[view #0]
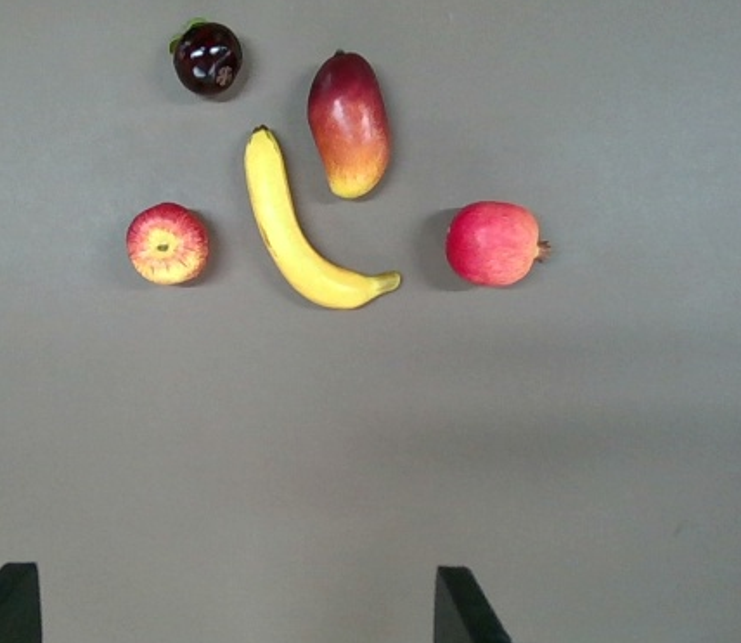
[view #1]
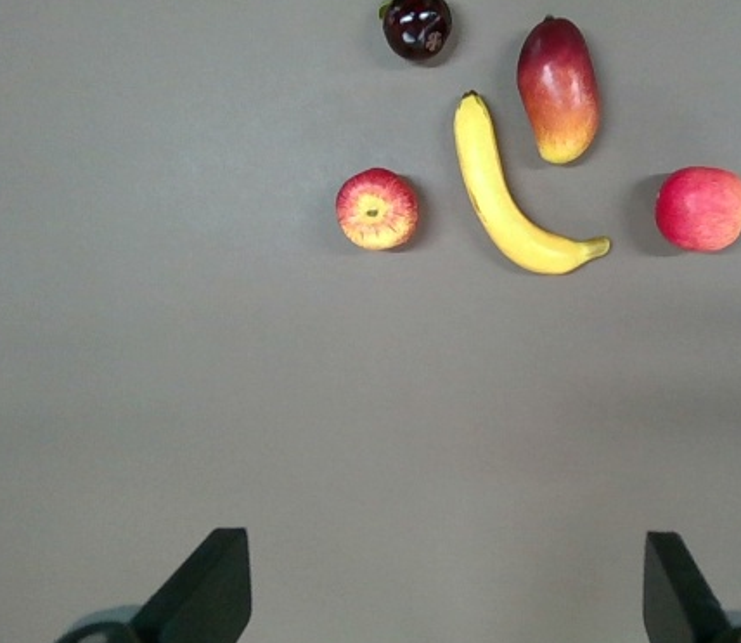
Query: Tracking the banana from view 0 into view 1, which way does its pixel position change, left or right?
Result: Right
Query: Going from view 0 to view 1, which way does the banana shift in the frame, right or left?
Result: Right
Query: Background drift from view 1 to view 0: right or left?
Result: Left
